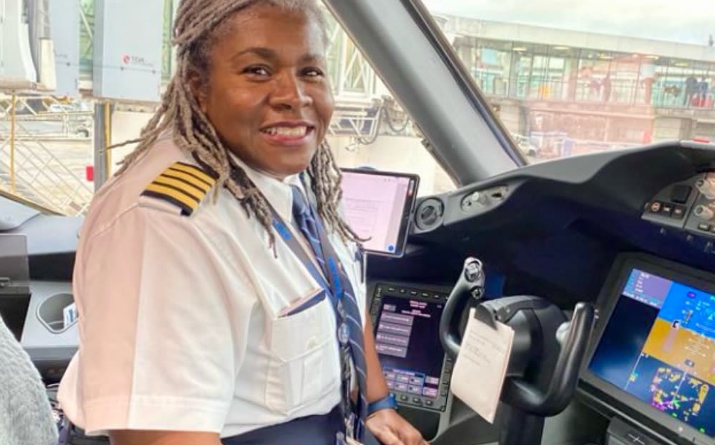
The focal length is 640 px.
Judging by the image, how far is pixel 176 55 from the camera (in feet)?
3.45

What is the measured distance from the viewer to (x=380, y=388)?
1.45 metres

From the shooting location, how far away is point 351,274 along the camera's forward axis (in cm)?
126

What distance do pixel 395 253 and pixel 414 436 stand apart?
2.09 ft

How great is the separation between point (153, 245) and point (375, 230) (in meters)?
1.13

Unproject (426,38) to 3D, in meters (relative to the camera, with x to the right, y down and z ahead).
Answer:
(0.24, -0.63, 2.16)

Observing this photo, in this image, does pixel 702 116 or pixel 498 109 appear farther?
pixel 498 109

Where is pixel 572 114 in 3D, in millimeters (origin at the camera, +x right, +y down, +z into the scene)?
(659, -333, 1941)

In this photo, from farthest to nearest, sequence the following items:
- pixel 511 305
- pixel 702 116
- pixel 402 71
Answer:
pixel 402 71 > pixel 702 116 > pixel 511 305

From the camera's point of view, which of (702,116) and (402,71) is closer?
(702,116)

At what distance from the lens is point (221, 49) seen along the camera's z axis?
3.27 feet

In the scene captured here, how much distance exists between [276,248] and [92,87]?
5.66 ft

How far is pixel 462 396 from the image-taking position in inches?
53.0

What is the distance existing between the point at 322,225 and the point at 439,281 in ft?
2.96

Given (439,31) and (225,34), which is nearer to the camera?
(225,34)

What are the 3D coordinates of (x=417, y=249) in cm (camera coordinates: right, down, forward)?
(19, 9, 198)

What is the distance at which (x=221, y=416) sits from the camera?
2.93 feet

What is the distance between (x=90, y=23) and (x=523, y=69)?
5.17 ft

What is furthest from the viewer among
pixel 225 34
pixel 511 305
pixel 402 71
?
pixel 402 71

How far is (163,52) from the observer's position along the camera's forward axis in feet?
6.66

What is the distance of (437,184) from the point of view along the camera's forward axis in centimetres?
225

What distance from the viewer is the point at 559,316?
1.36 metres

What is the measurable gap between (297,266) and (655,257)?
0.95m
